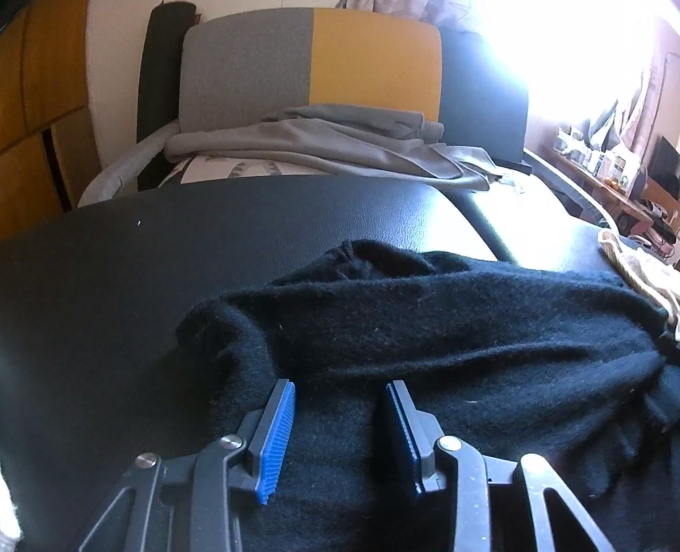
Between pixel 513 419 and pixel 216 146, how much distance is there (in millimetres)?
689

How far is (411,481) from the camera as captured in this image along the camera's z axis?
0.204ft

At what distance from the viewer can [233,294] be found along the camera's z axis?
142 mm

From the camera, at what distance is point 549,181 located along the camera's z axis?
0.735 metres

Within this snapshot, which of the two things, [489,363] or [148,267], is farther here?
[148,267]

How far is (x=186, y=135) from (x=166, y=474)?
0.751 m

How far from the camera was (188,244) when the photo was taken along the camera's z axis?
0.714ft

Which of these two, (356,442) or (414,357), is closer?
(356,442)

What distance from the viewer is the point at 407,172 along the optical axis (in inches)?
22.92

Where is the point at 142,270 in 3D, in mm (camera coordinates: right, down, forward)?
(-155, -8, 191)

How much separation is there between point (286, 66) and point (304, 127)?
0.826 ft

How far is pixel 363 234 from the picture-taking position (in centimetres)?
24.2

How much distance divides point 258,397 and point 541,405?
127mm

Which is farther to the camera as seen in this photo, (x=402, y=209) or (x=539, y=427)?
(x=402, y=209)

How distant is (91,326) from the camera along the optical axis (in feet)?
0.478

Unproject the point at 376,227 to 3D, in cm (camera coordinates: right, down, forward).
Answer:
(3.2, -4.3, 25.3)

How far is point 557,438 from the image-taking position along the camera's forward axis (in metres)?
0.091

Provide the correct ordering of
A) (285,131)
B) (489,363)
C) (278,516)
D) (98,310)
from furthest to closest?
(285,131) > (98,310) > (489,363) > (278,516)

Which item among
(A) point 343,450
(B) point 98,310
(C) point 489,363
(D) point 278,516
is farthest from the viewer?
(B) point 98,310

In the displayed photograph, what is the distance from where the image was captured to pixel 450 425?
0.334 feet

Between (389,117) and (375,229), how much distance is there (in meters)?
0.538

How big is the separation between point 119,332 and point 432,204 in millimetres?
312

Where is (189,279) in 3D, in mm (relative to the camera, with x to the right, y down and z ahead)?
(-106, 0, 187)
